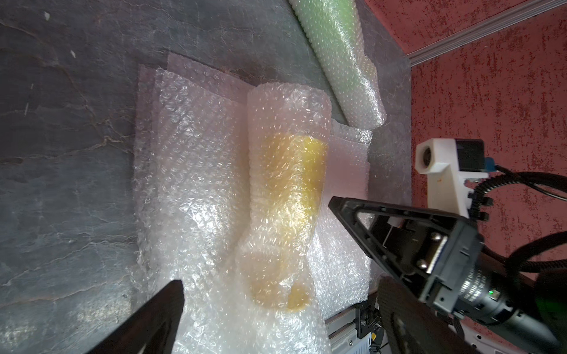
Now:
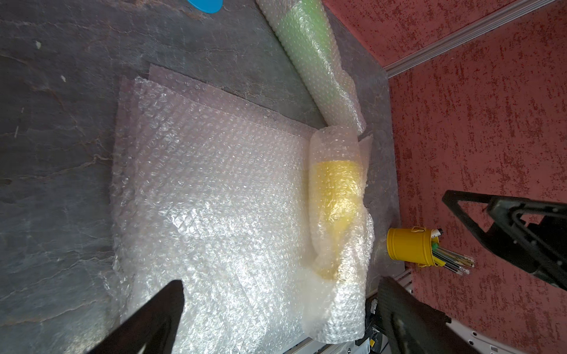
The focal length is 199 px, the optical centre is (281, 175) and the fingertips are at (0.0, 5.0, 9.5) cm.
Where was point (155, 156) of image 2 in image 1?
[175, 151]
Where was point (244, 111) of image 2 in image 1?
[262, 102]
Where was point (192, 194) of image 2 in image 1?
[212, 190]
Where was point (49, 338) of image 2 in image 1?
[62, 316]
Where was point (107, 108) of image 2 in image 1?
[118, 87]
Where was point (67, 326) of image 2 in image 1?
[79, 305]
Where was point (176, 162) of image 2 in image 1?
[195, 157]
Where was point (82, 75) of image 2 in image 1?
[92, 51]
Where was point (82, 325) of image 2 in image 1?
[93, 305]
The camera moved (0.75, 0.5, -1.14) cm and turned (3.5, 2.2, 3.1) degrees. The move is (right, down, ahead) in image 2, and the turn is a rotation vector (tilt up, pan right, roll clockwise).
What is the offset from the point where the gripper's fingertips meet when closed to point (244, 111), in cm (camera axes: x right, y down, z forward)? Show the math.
In image 1: (262, 102)
Lens distortion: small
With the camera's turn undone = (262, 102) rotated by (-3.5, -2.2, -3.1) degrees = (251, 117)
Disparity in x = 251 - 244 = 7 px, too small to triangulate
Depth: about 30.3 cm
Right of the camera: about -5.6 cm
Down from the camera: about -9.1 cm
Offset = (right, down, depth) - fingertips = (-5.6, -9.1, 30.3) - (0.0, 5.0, 9.5) = (-5.6, -14.1, 20.8) cm
Would closing now pinch that exact spot? no
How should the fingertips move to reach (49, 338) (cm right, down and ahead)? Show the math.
In image 1: (62, 316)
Lens distortion: small
With the camera's turn undone = (62, 316) rotated by (-3.5, -2.2, -3.1) degrees = (42, 356)
Disparity in y = 356 - 338 = 18 px
Pixels from centre = 356 - 175 = 181 px
Depth = (focal length * move down - pixels from centre * move ahead) / disparity = (199 * 0.5 - 181 * (-1.14)) / 18 = (99.5 - (-206.34)) / 18 = 305.84 / 18 = 17.0 cm
Right of the camera: about -19.9 cm
Down from the camera: about 13.1 cm
Offset = (right, down, depth) - fingertips = (-19.9, 13.1, 17.0) - (0.0, 5.0, 9.5) = (-19.9, 8.1, 7.5) cm
Would closing now pinch that exact spot? no
